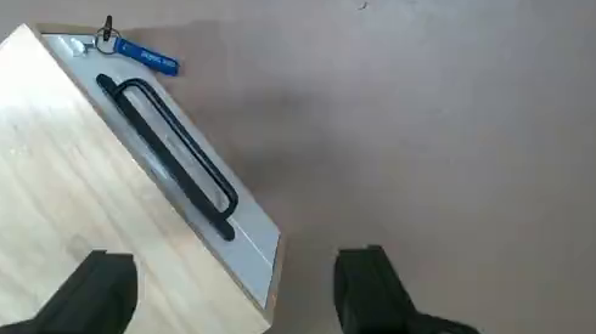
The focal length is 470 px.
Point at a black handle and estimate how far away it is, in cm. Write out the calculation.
Location: (218, 218)
Endpoints: (160, 160), (191, 136)
Size in pixels = √((191 - 160)² + (160 - 136)²) = 39 px
Actual size ≈ 3.8 cm
Distance = focal length × actual size / size in pixels = 470 × 3.8 / 39 = 45.8 cm
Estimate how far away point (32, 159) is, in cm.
41.6
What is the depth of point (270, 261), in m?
0.513
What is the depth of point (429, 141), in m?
0.585
